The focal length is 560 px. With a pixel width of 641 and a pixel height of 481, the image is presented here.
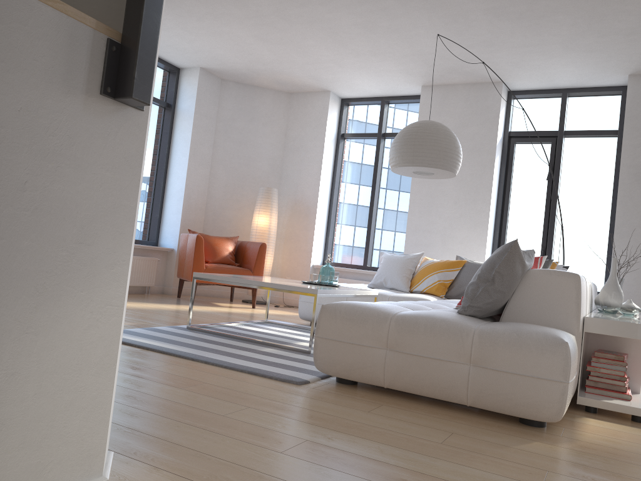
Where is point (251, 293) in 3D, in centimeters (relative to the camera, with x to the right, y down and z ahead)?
(-82, 63, 662)

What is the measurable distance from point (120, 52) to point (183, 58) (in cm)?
629

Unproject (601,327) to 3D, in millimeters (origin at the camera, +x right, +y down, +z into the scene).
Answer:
(1469, 456, 2898)

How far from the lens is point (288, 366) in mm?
3199

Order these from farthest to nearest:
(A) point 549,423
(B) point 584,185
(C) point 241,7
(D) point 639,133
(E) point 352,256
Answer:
(E) point 352,256, (B) point 584,185, (D) point 639,133, (C) point 241,7, (A) point 549,423

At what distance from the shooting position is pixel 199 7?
5.48 m

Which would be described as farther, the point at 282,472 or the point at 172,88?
the point at 172,88

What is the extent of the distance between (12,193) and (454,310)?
8.70ft

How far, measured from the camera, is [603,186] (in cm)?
638

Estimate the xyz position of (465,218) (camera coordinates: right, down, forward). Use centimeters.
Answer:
(173, -27, 662)

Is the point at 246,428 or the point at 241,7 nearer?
the point at 246,428

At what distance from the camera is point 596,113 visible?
649cm

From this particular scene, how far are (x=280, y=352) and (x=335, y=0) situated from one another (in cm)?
325

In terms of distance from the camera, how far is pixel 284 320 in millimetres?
5648

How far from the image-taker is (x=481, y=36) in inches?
213

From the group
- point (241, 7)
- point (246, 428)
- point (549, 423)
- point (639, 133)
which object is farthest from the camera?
point (639, 133)

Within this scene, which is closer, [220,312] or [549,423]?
[549,423]

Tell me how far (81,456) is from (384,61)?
5.89 metres

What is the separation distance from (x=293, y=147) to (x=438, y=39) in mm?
2824

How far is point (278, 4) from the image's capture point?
206 inches

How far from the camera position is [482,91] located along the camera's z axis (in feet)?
21.9

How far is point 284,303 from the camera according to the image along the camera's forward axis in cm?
755

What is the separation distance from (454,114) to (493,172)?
2.91 ft
